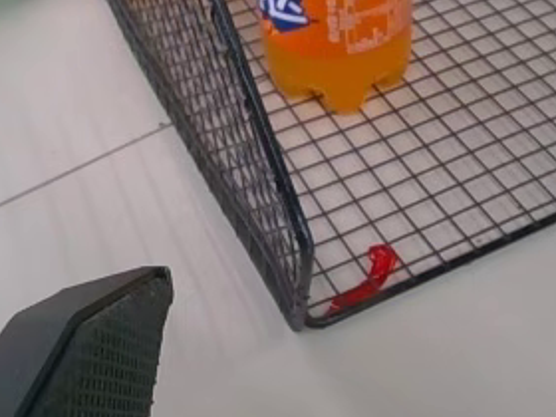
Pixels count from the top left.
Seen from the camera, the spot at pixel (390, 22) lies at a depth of 11.2 inches.
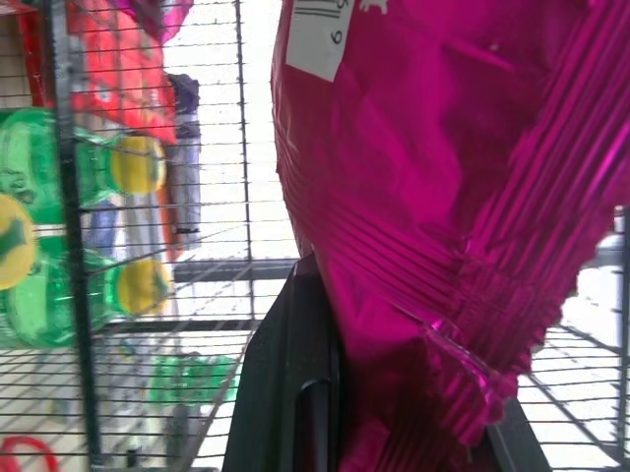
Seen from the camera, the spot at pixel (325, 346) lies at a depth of 2.5 inches.
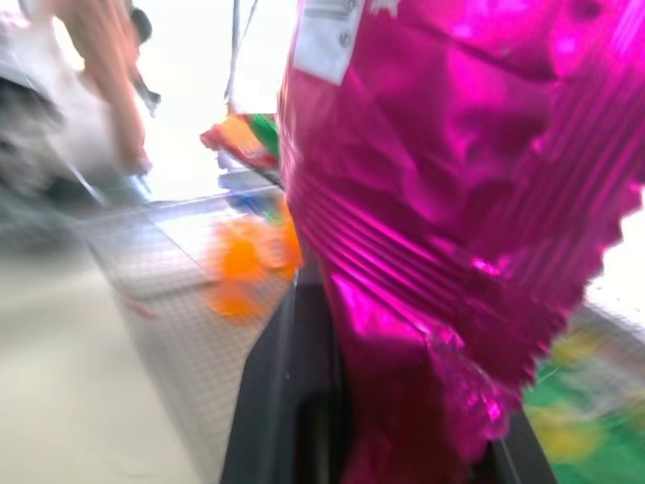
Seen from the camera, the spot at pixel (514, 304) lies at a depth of 2.6 inches.
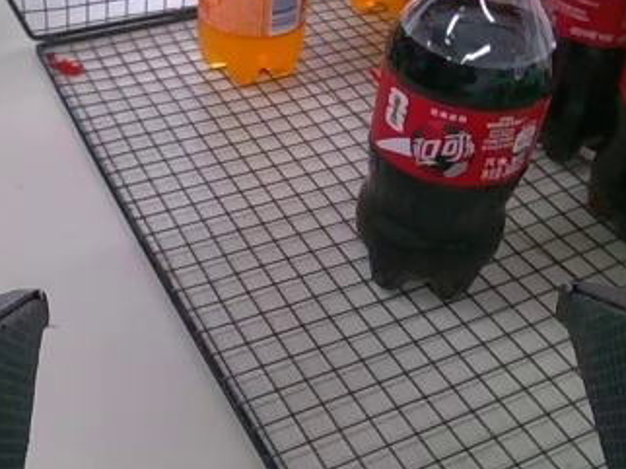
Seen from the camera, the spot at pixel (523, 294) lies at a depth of 13.4 inches.
